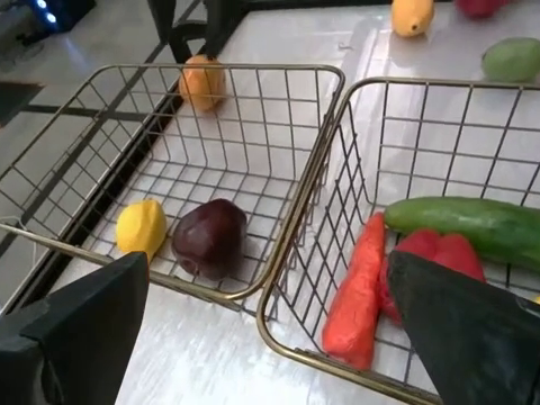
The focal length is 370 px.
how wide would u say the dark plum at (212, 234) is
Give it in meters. approx. 0.064 meters
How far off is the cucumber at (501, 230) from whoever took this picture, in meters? approx. 0.275 meters
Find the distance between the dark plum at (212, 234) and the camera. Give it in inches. approx. 12.6 inches
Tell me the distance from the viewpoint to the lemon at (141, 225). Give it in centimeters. approx. 36.3 centimeters
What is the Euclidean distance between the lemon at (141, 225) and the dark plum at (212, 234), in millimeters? approx. 84 millimeters
